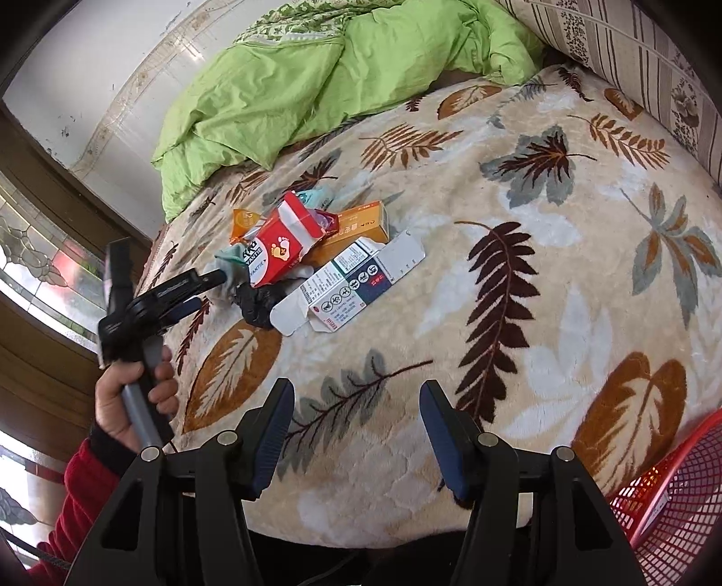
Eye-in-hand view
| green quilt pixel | (x=315, y=85) |
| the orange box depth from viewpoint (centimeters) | 27.0 |
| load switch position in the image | load switch not found |
